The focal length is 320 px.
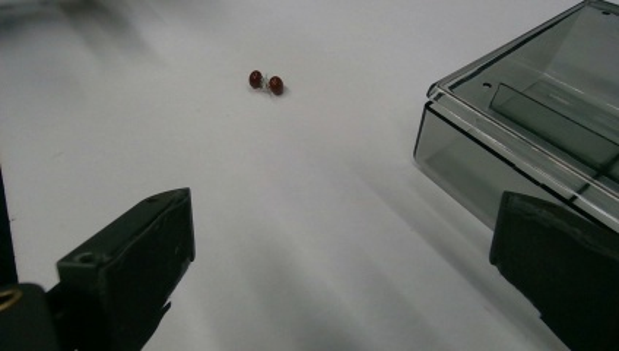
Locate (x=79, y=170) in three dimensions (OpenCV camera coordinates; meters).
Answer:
(-0.139, -0.003, 0.191)

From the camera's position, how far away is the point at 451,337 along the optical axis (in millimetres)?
120

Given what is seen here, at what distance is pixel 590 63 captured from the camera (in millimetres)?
181

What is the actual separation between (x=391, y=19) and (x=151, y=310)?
0.265m

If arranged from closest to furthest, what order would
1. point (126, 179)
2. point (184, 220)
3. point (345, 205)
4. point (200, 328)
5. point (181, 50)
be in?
point (184, 220) → point (200, 328) → point (345, 205) → point (126, 179) → point (181, 50)

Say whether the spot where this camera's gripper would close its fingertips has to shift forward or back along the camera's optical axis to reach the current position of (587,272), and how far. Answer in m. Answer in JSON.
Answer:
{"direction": "back", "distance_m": 0.050}

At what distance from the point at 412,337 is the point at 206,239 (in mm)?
100

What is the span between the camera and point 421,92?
0.202 m

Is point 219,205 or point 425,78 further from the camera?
point 425,78

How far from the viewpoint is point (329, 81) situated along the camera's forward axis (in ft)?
0.713

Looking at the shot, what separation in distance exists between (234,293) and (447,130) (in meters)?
0.119

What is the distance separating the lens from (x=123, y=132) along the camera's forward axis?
0.681ft

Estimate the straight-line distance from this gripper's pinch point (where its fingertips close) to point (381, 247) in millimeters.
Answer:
47

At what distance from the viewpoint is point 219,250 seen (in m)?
0.150

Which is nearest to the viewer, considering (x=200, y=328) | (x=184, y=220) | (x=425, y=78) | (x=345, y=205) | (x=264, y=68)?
(x=184, y=220)

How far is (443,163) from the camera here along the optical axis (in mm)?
155

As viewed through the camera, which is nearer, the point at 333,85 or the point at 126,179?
the point at 126,179

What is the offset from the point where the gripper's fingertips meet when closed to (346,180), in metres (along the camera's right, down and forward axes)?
(0.011, -0.004, 0.055)

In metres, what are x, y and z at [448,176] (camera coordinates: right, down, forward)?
(0.069, 0.000, 0.156)

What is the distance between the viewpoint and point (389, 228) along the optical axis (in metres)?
0.149

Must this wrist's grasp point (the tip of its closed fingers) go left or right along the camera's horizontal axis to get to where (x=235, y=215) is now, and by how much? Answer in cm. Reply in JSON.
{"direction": "left", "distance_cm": 4.6}

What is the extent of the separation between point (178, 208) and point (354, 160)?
11.4cm

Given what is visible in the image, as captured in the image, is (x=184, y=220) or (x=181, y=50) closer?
(x=184, y=220)

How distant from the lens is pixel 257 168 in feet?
0.582

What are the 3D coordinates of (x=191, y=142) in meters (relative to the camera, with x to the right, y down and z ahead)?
(-0.072, -0.020, 0.195)

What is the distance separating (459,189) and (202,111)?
0.163 meters

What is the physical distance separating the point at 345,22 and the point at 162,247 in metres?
0.246
